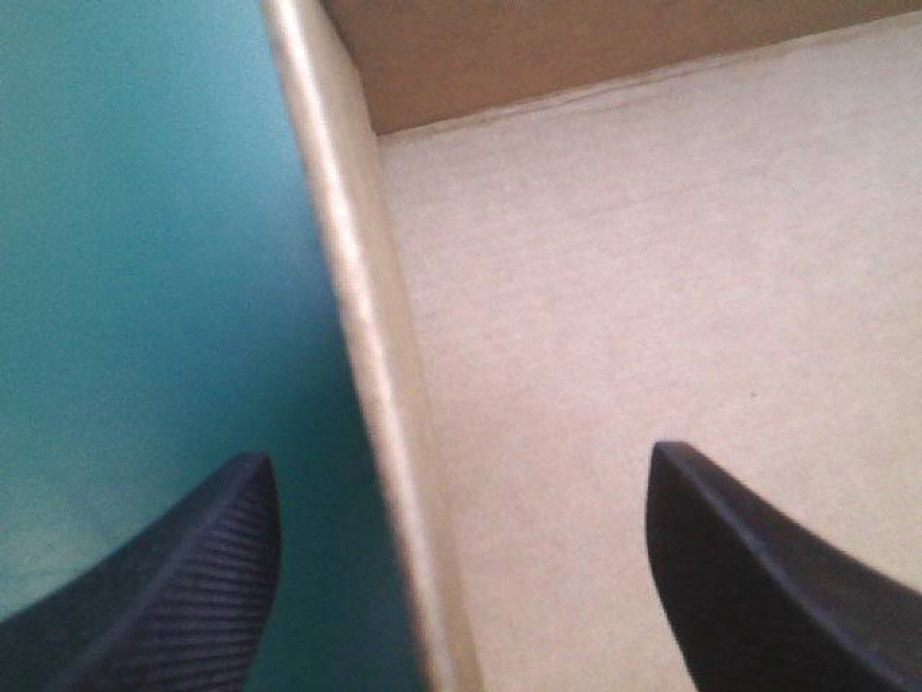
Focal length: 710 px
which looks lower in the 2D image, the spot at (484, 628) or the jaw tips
The spot at (484, 628)
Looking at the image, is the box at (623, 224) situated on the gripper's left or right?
Right
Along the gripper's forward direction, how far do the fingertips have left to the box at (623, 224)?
8.0 centimetres
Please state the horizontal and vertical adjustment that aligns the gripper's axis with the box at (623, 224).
4.3 centimetres right and 2.7 centimetres up
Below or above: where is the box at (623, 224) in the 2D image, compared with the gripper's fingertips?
Above
